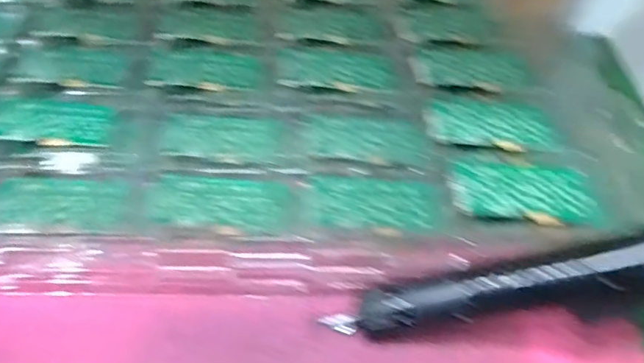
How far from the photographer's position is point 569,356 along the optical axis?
345mm

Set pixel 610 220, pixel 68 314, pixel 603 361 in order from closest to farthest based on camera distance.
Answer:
1. pixel 68 314
2. pixel 603 361
3. pixel 610 220

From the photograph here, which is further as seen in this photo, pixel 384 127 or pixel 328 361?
pixel 384 127

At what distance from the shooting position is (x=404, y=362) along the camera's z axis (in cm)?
33.1

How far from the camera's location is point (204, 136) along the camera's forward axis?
41.6 cm

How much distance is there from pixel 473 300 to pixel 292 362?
0.378ft

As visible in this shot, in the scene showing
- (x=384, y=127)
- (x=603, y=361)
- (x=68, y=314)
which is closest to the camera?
(x=68, y=314)

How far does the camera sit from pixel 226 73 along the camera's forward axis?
0.46 meters

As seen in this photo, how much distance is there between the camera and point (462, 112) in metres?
0.44

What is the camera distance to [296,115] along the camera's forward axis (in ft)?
1.44

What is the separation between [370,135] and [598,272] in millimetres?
185

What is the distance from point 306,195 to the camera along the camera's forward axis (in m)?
0.38

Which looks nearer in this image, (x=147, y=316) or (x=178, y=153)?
(x=147, y=316)

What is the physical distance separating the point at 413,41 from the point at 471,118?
0.11 metres

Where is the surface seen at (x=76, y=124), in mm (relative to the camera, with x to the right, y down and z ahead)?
(-197, -46, 396)

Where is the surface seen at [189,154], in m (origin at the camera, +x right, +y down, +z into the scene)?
(-0.106, -0.021, 0.402)

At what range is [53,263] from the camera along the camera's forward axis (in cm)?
32.7

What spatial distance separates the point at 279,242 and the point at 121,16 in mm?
297

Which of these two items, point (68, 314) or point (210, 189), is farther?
point (210, 189)

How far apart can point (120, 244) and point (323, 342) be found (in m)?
0.15

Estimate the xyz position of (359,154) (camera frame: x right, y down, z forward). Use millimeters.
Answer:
(27, -21, 418)

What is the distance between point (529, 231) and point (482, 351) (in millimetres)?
88

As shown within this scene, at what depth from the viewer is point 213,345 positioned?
1.058 ft
